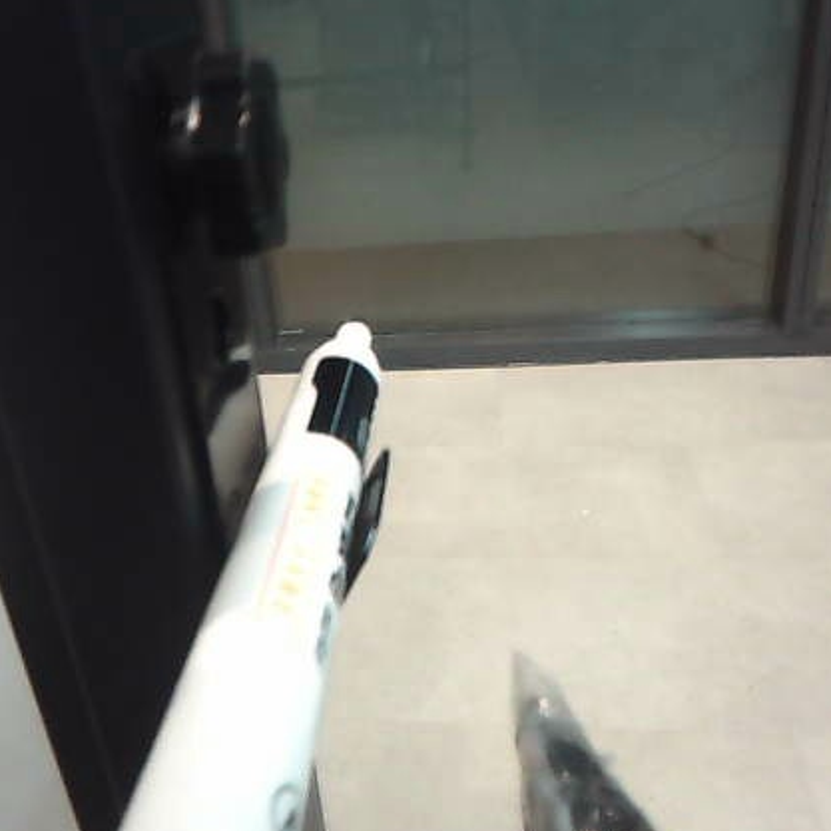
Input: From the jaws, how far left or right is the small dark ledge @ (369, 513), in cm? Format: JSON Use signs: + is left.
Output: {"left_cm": -1.4}
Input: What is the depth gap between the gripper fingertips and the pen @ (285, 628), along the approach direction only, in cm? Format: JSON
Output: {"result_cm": 0.5}
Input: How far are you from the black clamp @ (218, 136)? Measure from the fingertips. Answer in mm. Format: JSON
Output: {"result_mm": 60}
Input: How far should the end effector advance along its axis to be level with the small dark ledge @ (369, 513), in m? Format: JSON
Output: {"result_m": 0.033}
